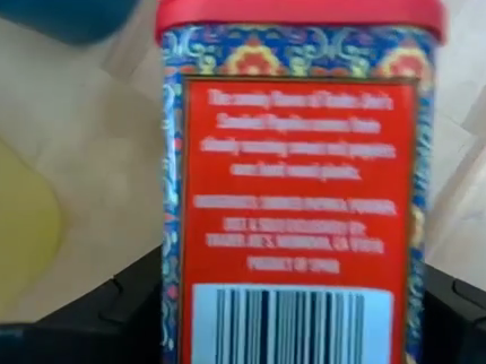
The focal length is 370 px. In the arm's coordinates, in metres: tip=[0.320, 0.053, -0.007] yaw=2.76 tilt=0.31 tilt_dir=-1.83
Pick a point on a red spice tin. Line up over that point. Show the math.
Red spice tin: pixel (297, 145)
Going straight down, the gripper lands at: (272, 246)
Offset right in the image ≈ 0.001 m
Offset up in the image ≈ 0.026 m
Image right, in the arm's axes = (cos(yaw), sin(yaw)) = (cos(2.76), sin(2.76)) = (-0.928, 0.372)
Image up, in the arm's axes = (-sin(yaw), cos(yaw)) = (-0.372, -0.928)
Move = offset right · image right + offset up · image up = 0.001 · (-0.928, 0.372) + 0.026 · (-0.372, -0.928) = (-0.011, -0.024) m
Goal = tip + move = (0.320, 0.053) + (-0.011, -0.024) = (0.309, 0.029) m
Length of the move = √((-0.011)² + (-0.024)²) = 0.026 m
Lined up to begin with (within 0.02 m)? 0.026 ≥ 0.02, so no
